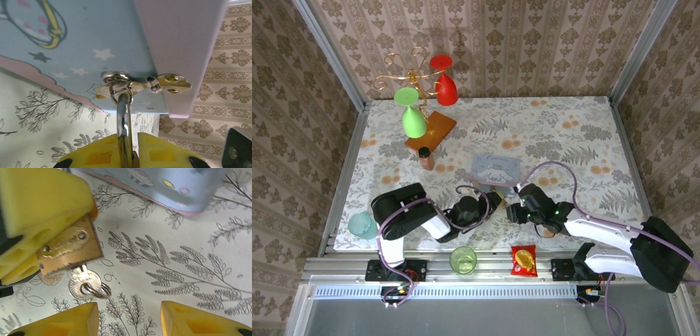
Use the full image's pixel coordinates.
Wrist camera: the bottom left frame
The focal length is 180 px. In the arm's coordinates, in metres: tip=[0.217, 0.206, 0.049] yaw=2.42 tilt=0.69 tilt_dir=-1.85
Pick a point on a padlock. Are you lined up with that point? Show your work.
Padlock: pixel (70, 251)
Spot straight below the gripper: (146, 300)
Gap right in the image ≈ -0.021 m
Gap up in the image ≈ 0.028 m
Image right, in the arm's axes = (cos(yaw), sin(yaw)) = (cos(2.42), sin(2.42)) = (-0.751, 0.661)
Image up, in the arm's axes = (-sin(yaw), cos(yaw)) = (-0.661, -0.751)
Move = gap right × image right + gap up × image up = -0.021 × (-0.751, 0.661) + 0.028 × (-0.661, -0.751) = (-0.003, -0.035) m
New position = tip + move = (0.217, 0.206) + (-0.003, -0.035) = (0.214, 0.171) m
Distance to move = √((-0.003)² + (-0.035)²) = 0.035 m
Lined up (within 0.02 m)? 0.035 ≥ 0.02, so no
